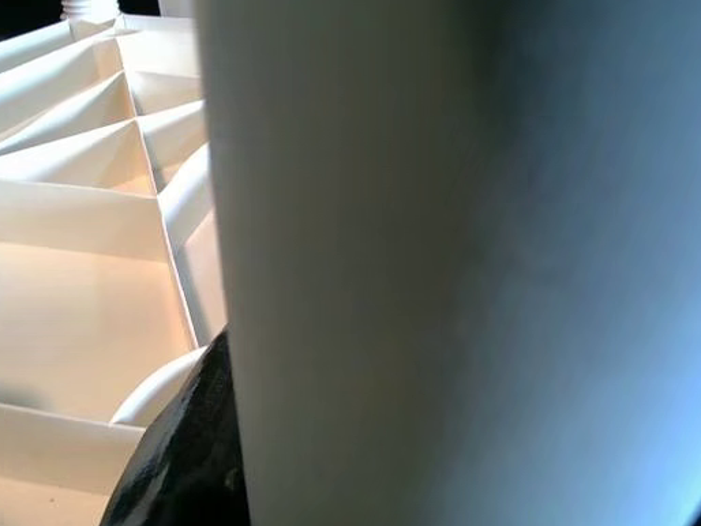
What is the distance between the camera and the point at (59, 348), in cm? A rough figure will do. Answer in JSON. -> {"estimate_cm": 18}
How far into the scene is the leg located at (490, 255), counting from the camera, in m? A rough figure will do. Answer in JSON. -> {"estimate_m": 0.04}
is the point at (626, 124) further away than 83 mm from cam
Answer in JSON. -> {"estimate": false}
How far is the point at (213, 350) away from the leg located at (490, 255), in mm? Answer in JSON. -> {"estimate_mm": 46}
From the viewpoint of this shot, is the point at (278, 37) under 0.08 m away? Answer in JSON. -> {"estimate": true}
